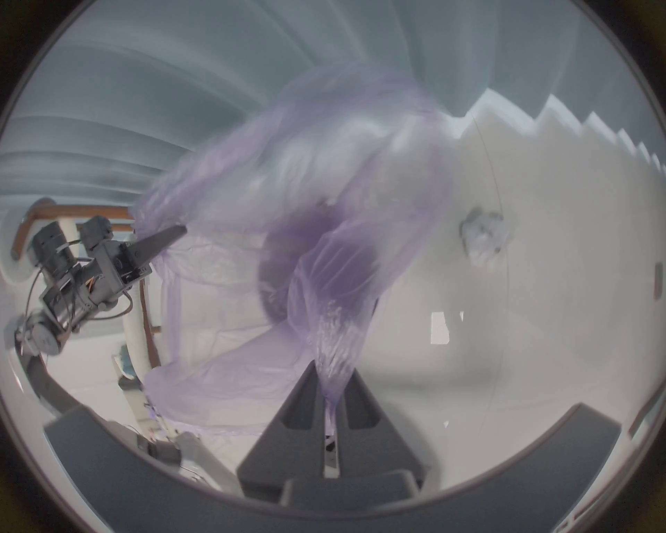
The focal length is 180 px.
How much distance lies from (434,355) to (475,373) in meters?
0.11

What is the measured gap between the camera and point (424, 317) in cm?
34.0

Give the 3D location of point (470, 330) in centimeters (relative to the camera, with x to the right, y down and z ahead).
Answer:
(29.0, 13.4, 30.5)

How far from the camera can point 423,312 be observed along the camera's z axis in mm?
338

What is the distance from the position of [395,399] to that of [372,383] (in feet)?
0.26

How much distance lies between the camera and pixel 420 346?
1.151 feet

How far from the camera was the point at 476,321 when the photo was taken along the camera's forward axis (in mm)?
297

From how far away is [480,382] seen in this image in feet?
0.95

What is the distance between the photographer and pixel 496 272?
10.60 inches

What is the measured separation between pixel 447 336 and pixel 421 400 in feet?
0.61

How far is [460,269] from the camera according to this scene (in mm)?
302

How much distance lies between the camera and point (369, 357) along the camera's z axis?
378 millimetres

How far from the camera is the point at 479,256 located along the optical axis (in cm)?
28.6

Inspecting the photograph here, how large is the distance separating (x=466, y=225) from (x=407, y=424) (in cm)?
50.7

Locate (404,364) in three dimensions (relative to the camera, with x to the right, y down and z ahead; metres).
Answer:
(0.166, 0.222, 0.361)

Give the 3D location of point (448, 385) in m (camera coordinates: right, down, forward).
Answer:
(0.272, 0.278, 0.326)

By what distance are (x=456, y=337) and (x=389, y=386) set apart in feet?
0.66
